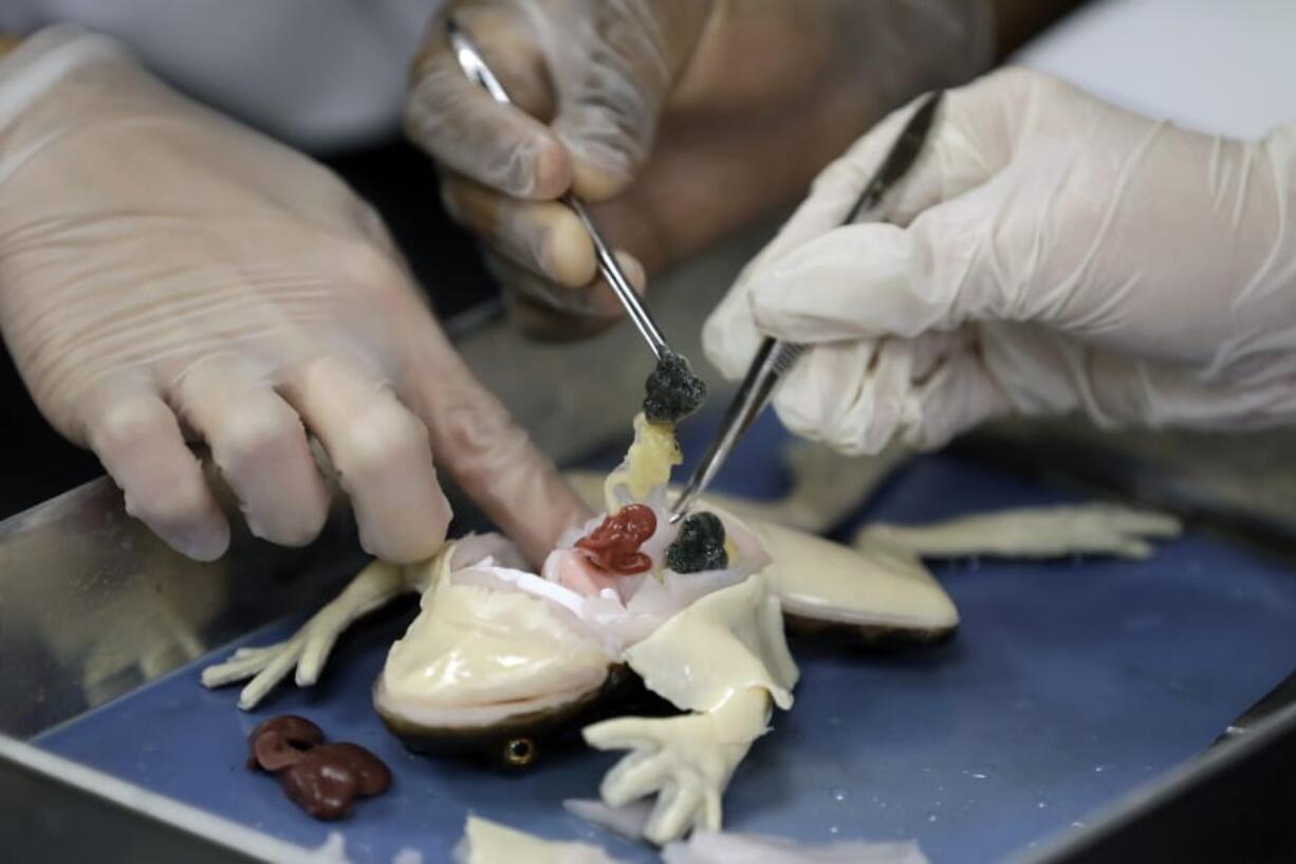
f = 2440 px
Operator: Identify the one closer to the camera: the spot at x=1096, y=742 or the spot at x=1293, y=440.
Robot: The spot at x=1096, y=742.
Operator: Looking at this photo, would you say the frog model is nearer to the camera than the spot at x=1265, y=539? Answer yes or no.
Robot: Yes.
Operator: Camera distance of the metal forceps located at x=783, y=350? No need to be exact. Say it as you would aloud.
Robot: Fifty-three centimetres.
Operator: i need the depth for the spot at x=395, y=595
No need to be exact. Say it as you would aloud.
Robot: Fifty-two centimetres.
